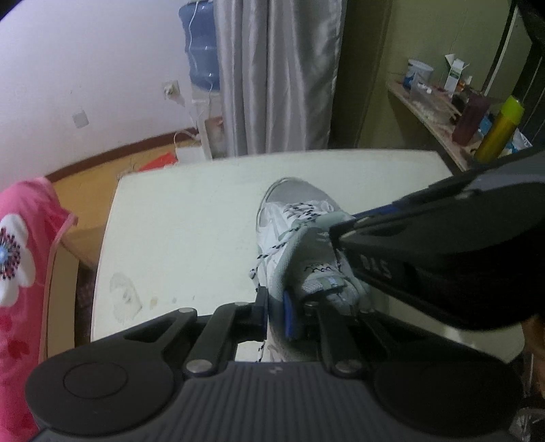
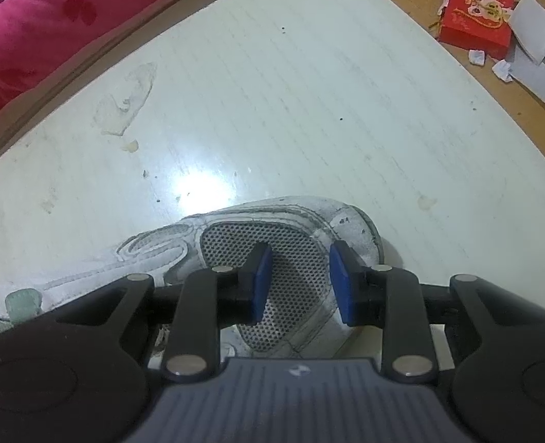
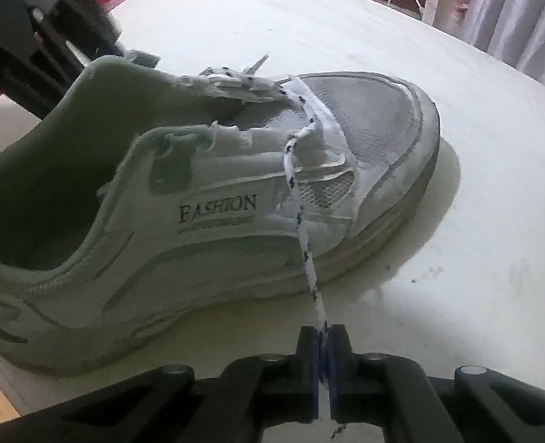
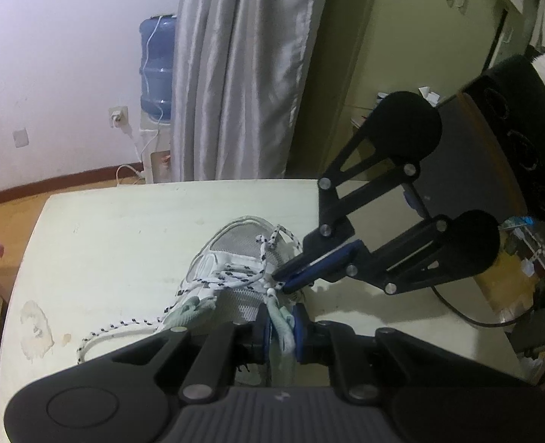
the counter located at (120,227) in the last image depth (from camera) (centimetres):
28
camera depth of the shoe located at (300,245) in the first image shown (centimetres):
15
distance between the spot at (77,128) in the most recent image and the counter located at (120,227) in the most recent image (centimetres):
110
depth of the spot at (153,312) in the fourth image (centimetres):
22
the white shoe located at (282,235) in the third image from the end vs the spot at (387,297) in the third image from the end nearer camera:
spot at (387,297) in the third image from the end
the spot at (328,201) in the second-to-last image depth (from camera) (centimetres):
19
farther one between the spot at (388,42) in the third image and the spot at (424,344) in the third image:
spot at (388,42) in the third image
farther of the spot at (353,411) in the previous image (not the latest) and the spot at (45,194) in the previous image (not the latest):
spot at (45,194) in the previous image (not the latest)
